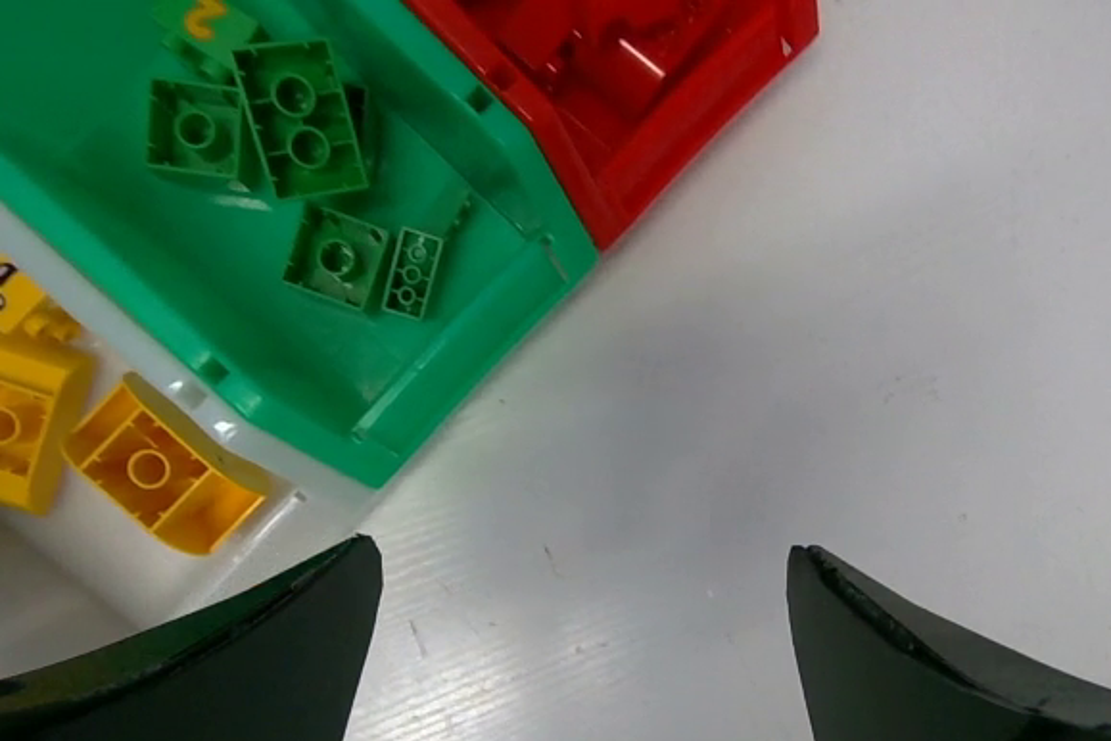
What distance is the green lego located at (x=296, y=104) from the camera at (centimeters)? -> About 24.5 cm.
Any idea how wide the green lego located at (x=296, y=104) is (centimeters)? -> About 3.1 cm.
